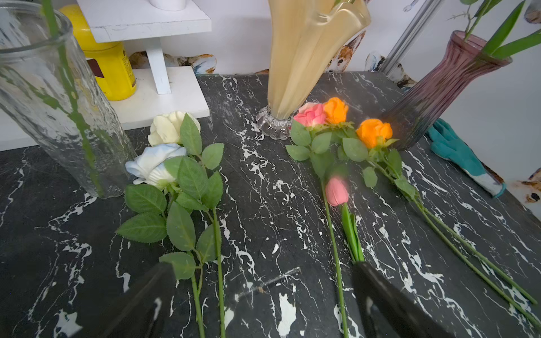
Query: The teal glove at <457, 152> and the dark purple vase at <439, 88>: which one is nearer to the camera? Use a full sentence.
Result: Comparing the teal glove at <457, 152> and the dark purple vase at <439, 88>, the smaller distance from the camera belongs to the dark purple vase.
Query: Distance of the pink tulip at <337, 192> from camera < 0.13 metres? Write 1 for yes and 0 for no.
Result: 0
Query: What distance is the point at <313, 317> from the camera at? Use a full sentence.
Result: In this image, the depth of the point at <313, 317> is roughly 24.4 centimetres.
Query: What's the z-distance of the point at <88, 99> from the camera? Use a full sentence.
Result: From where the picture was taken, the point at <88, 99> is about 18.1 centimetres away.
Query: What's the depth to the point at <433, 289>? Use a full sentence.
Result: The point at <433, 289> sits 29.6 centimetres from the camera.
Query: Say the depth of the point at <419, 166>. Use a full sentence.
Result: The z-distance from the camera to the point at <419, 166> is 44.8 centimetres.
